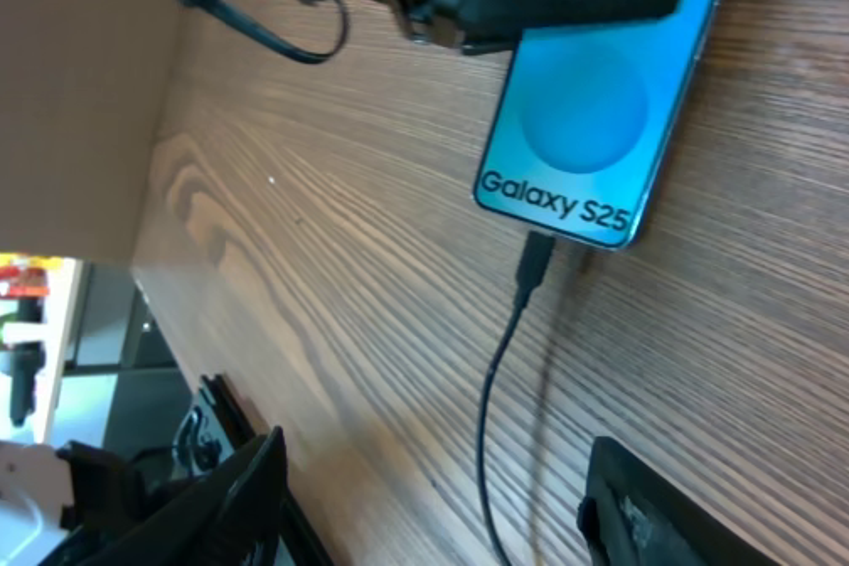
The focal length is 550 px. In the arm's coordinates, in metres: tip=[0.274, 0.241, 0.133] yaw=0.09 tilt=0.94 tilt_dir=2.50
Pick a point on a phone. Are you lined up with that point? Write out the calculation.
Phone: pixel (597, 83)
Going straight down, the gripper lands at: (725, 399)
Gap right in the picture ≈ -0.035 m
Gap up in the picture ≈ 0.126 m
Picture right, in the arm's axes = (cos(yaw), sin(yaw)) = (cos(0.09), sin(0.09)) = (0.996, 0.090)
Picture up, in the arm's axes = (-sin(yaw), cos(yaw)) = (-0.090, 0.996)
Move = gap right × picture right + gap up × picture up = -0.035 × (0.996, 0.090) + 0.126 × (-0.090, 0.996) = (-0.046, 0.122) m
Goal = tip + move = (0.274, 0.241) + (-0.046, 0.122) = (0.228, 0.363) m
Length of the move = √((-0.046)² + 0.122²) = 0.130 m
Lined up (within 0.02 m)? 0.130 ≥ 0.02, so no
